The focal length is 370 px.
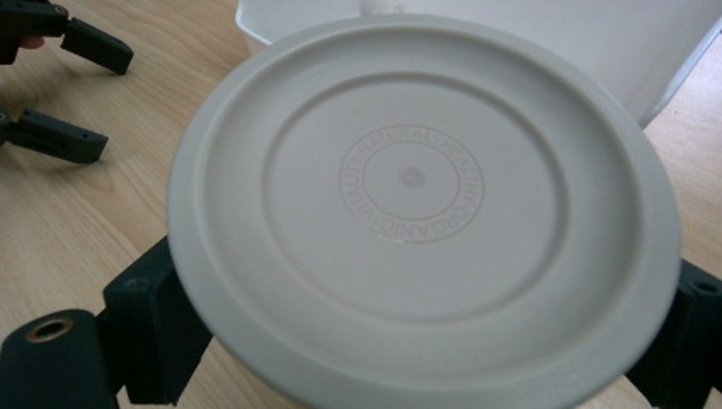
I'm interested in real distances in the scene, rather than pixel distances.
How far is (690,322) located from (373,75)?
0.262ft

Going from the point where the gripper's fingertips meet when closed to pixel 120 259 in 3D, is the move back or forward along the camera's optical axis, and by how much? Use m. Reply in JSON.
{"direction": "forward", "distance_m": 0.077}

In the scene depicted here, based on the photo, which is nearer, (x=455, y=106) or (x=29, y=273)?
(x=455, y=106)

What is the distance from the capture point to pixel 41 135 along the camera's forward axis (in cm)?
20.1

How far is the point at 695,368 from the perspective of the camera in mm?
67

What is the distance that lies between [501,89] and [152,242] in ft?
0.61

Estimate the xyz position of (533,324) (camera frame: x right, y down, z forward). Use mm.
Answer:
(29, 20, 62)

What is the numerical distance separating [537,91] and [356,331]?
0.07 metres

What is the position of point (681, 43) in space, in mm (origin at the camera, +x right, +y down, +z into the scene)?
(165, -82, 189)

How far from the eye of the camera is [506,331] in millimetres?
62

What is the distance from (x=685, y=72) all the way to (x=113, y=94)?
327 millimetres

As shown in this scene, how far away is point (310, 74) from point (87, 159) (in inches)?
7.89

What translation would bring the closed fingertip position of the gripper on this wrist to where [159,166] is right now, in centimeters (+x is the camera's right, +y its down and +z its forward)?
(-13.3, -3.0, 11.5)

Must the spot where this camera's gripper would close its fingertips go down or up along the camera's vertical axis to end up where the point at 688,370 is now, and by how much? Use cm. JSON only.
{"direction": "down", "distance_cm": 2.4}

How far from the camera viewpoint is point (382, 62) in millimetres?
92

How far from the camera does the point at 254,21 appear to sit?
0.790ft

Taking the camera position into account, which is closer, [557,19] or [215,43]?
[557,19]

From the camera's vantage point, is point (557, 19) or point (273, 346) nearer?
point (273, 346)

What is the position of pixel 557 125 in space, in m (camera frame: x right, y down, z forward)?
(0.044, -0.018, 0.083)

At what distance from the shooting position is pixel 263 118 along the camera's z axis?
3.26 inches

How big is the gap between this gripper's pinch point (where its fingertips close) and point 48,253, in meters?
0.19

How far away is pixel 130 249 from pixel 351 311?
0.577ft

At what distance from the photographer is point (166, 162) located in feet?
0.75

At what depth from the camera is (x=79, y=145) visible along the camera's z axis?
0.689 feet

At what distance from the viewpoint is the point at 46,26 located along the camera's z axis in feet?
0.79

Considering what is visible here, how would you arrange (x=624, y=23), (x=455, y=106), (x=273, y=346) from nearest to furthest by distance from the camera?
(x=273, y=346), (x=455, y=106), (x=624, y=23)

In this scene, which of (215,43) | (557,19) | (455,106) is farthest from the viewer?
(215,43)
